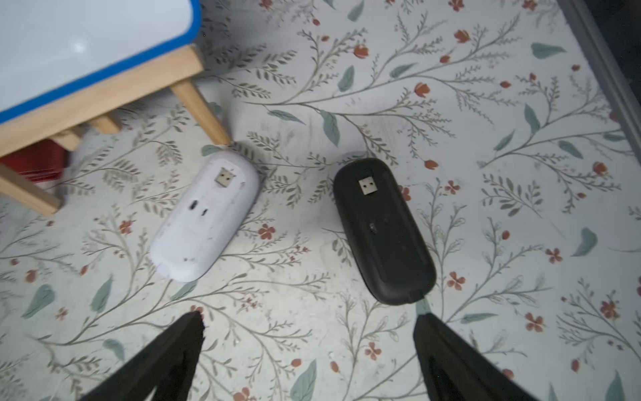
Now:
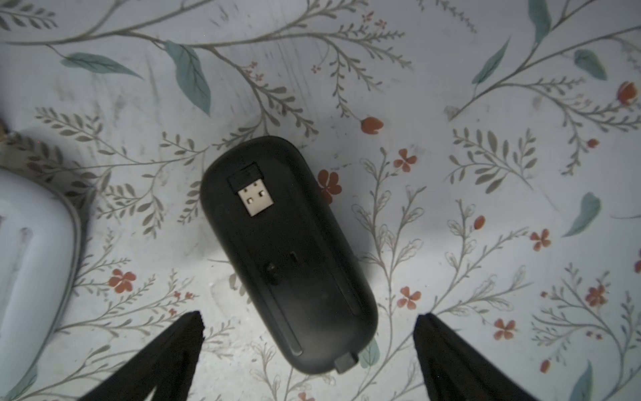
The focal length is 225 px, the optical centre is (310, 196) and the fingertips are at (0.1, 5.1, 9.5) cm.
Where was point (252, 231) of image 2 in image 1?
[363, 202]
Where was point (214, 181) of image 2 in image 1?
[343, 174]
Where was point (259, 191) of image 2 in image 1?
[370, 182]
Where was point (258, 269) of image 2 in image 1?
[364, 224]
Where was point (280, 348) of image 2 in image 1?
[370, 285]
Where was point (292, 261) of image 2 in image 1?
[385, 224]
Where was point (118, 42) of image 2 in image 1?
[297, 107]
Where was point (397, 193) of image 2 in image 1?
[447, 206]
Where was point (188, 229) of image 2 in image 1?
[313, 207]
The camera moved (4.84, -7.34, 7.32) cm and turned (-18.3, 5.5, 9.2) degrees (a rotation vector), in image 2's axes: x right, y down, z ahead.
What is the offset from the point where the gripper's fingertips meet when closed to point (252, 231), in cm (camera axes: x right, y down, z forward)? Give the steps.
Match in image 1: (363, 202)
Lens distortion: small
Corrected for the turn = (363, 202) rotated by (18.3, -5.5, -9.2) degrees = (337, 122)
Disparity in y = 122 − 231 = -109 px
Pixels from centre = 122 − 196 = -74 px
Depth = (focal length × move down − pixels from centre × move ahead) ÷ disparity = (225 × (-7.34) − (-74) × 7.32) ÷ (-109) = (-1651.5 − (-541.68)) ÷ (-109) = -1109.82 ÷ (-109) = 10.2 cm
Right of the camera ≈ -2.6 cm
Down from the camera ≈ 1.4 cm
Offset = (right, down, depth) − fingertips = (-2.6, 1.4, 10.2) − (0.1, 5.1, 9.5) = (-2.7, -3.7, 0.7) cm
Between the fingers? no
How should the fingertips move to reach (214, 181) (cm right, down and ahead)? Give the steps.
Match in image 1: (343, 174)
Lens distortion: small
Corrected for the turn = (343, 174) rotated by (18.3, -5.5, -9.2) degrees = (313, 93)
Disparity in x = 313 − 214 = 99 px
Pixels from centre = 313 − 310 = 3 px
Depth = (focal length × move right − pixels from centre × move ahead) ÷ disparity = (225 × 4.84 − 3 × 7.32) ÷ 99 = (1089 − 21.96) ÷ 99 = 1067.04 ÷ 99 = 10.8 cm
Right of the camera = (x − centre x) × depth ÷ focal length = (214 − 310) × 10.8 ÷ 225 = -4.6 cm
Down from the camera = (y − centre y) × depth ÷ focal length = (181 − 196) × 10.8 ÷ 225 = -0.7 cm
Offset = (right, down, depth) − fingertips = (-4.6, -0.7, 10.8) − (0.1, 5.1, 9.5) = (-4.7, -5.8, 1.3) cm
Between the fingers? no
